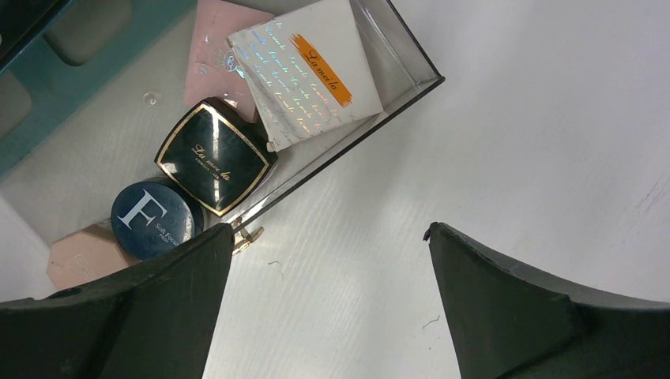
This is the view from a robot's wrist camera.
1. Which is nearer to bumping into the top border of the picture: the black square compact or the pink square?
the pink square
2. From the camera's view, is it false that the black square compact is to the right of the gripper?
yes
